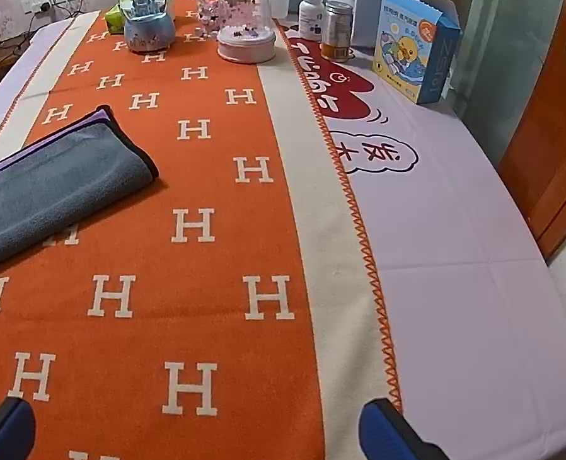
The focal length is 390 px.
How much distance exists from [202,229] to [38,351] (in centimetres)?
20.6

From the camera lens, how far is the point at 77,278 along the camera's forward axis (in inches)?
13.51

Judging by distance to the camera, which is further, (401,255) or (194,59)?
(194,59)

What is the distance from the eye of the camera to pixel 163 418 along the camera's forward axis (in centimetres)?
26.8

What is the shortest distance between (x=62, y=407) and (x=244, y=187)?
301 mm

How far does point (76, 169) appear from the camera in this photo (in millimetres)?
426

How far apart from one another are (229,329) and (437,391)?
198 millimetres

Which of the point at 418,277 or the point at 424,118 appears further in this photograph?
the point at 424,118

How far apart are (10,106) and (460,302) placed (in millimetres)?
771

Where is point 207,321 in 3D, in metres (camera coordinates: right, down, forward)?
(-0.066, 0.080, 0.329)

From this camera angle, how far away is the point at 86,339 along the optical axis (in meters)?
0.303

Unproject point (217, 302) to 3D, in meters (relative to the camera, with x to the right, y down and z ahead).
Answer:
(-0.059, 0.065, 0.342)

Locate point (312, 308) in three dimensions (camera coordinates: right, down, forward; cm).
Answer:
(2.8, 7.1, 34.8)

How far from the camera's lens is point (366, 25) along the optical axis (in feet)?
2.199

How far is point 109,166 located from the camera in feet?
1.387

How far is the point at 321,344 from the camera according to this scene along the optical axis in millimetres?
326

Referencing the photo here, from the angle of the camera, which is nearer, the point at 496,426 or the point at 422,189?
the point at 496,426

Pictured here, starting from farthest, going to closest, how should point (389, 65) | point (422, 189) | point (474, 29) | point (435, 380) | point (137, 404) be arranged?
point (474, 29), point (389, 65), point (422, 189), point (435, 380), point (137, 404)

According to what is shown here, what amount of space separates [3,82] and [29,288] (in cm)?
59.9

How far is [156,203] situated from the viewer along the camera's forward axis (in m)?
0.414

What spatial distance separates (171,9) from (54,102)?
0.302 metres

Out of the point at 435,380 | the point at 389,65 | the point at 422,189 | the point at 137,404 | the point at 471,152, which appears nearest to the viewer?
the point at 137,404

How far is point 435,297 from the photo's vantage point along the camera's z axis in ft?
1.214
